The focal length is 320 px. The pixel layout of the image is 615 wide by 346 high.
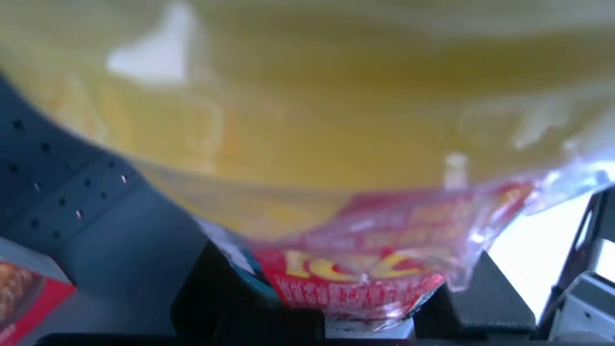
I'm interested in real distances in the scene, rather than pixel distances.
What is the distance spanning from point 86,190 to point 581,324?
0.497 meters

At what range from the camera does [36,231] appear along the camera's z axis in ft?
0.800

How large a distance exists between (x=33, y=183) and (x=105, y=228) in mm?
65

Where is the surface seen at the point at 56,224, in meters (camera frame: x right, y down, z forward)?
(-0.203, 0.038, 0.253)

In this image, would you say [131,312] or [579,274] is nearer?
[131,312]

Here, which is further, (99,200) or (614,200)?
(614,200)

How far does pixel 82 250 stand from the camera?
26.3 cm

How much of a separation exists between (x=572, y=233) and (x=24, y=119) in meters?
0.558

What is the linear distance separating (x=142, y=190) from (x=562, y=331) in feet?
1.462

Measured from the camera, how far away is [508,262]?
37.6cm

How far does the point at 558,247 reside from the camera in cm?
38.1

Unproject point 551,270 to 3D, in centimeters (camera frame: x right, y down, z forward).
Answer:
(29.1, 11.0, 37.0)

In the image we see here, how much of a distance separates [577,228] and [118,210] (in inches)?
20.45

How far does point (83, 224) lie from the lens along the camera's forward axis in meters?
0.269

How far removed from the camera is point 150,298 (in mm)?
245

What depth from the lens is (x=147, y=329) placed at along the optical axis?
0.763 ft

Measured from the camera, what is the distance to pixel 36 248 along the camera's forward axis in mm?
249

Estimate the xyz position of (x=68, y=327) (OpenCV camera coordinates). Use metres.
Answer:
(-0.177, 0.111, 0.232)

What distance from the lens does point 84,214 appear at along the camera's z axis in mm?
267

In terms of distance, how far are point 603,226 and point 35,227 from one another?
1.852 feet
